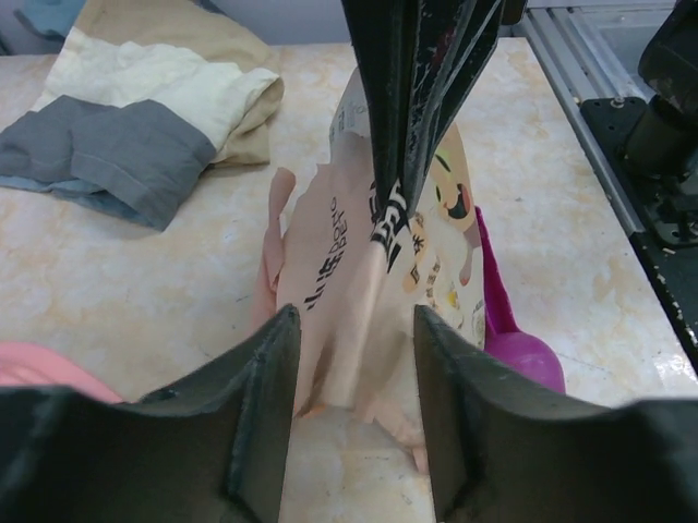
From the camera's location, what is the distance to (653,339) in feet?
1.053

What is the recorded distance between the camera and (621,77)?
49.7 cm

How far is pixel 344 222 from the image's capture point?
0.615 feet

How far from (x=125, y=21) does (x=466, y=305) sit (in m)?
0.517

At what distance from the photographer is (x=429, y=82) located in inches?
4.87

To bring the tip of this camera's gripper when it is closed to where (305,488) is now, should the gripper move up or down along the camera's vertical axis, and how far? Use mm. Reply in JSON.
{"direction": "down", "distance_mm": 124}

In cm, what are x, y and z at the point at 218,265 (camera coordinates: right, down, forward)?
(-11.5, 0.3, 36.0)

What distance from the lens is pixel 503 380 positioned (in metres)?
0.083

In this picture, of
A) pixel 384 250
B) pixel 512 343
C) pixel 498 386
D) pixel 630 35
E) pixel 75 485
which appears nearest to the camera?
pixel 75 485

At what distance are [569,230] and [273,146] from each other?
29.8cm

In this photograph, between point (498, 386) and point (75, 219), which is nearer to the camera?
point (498, 386)

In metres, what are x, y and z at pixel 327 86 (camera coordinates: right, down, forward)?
(-0.031, -0.206, 0.497)

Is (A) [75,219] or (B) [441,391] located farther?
(A) [75,219]

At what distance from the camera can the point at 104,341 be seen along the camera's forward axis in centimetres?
32.3

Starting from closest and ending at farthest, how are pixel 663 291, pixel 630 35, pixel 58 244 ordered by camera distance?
pixel 663 291 < pixel 58 244 < pixel 630 35

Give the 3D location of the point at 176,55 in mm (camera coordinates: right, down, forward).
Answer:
(-190, -221, 450)

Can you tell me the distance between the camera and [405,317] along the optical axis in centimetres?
15.1

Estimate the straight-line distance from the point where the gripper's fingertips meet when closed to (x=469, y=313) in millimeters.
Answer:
74

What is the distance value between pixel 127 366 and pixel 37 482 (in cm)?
31.8

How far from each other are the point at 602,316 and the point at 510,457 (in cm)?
32.9

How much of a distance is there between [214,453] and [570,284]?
348 mm

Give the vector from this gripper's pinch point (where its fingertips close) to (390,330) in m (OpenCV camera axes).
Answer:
(0.011, 0.004, -0.004)

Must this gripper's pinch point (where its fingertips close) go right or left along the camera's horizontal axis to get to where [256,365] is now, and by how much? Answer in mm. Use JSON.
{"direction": "left", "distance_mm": 22}

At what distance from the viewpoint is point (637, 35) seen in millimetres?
551

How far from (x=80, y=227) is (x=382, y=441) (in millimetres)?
325

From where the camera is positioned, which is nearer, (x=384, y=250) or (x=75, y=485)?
(x=75, y=485)

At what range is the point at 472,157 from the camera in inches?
16.96
